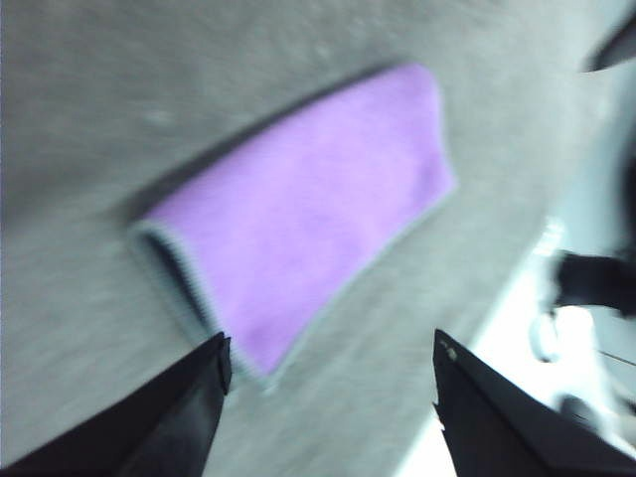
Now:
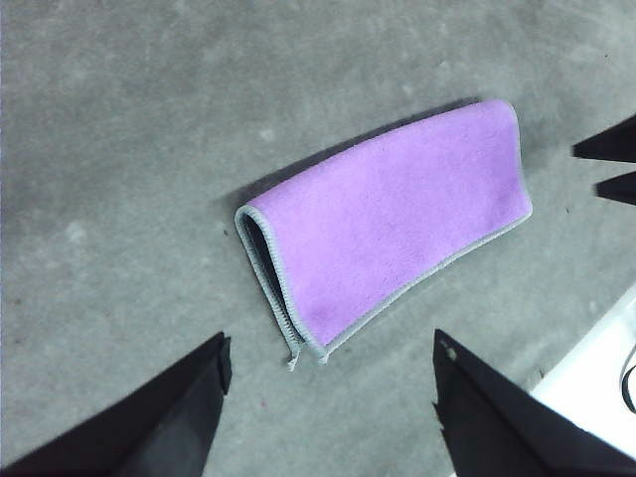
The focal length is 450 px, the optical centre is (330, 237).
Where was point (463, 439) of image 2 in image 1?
on the gripper
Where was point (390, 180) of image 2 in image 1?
[316, 163]
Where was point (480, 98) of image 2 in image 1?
[396, 61]
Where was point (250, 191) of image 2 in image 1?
[146, 194]
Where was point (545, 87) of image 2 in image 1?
[453, 47]
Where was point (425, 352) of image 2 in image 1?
[367, 348]
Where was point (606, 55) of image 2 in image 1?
[503, 11]
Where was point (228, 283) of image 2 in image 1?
[131, 322]
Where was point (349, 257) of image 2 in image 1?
[281, 263]
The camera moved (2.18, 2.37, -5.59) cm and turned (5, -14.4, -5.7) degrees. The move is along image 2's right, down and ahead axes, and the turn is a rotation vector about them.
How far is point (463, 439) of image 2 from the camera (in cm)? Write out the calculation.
Match in image 1: it moves with the camera, so can't triangulate
Depth by eye ≈ 10.1 cm
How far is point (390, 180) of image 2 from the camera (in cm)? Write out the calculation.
Match in image 1: (316, 163)
Lens distortion: small
Corrected for the turn = (316, 163) rotated by (-5, 14.4, 5.7) degrees = (436, 206)
Shift in x = 436 − 390 = 46 px
Pixels from centre = 436 − 330 = 106 px
Depth = (focal length × move right − pixels from centre × move ahead) ÷ shift = (450 × 2.18 − 106 × (-5.59)) ÷ 46 = (981 − (-592.54)) ÷ 46 = 1573.54 ÷ 46 = 34.2 cm
